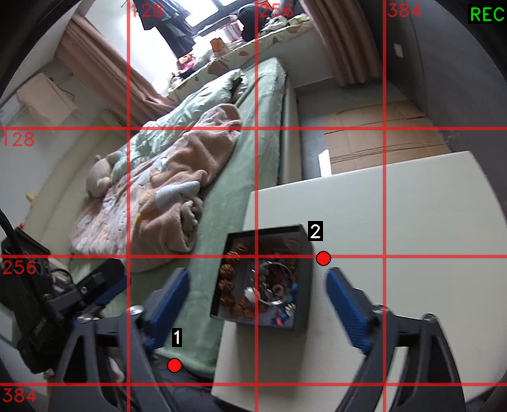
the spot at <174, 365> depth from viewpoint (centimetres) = 24.0
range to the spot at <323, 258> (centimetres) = 24.1
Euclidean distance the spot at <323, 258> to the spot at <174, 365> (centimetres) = 30.2
